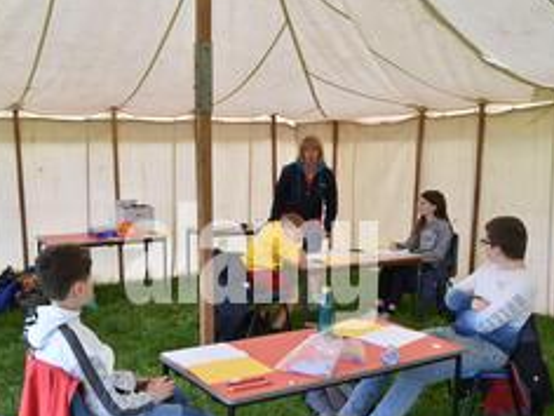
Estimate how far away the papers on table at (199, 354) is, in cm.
268.6
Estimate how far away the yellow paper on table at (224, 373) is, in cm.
250.3
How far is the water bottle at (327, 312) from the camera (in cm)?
278.3
